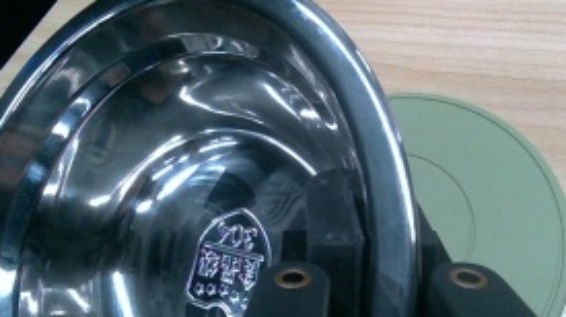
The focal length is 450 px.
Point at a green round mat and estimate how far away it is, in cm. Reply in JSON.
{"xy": [486, 202], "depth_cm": 20.0}
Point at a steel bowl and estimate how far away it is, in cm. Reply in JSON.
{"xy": [147, 202], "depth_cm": 17.7}
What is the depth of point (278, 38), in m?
0.106
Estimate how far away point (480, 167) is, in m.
0.209
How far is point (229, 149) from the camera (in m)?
0.169
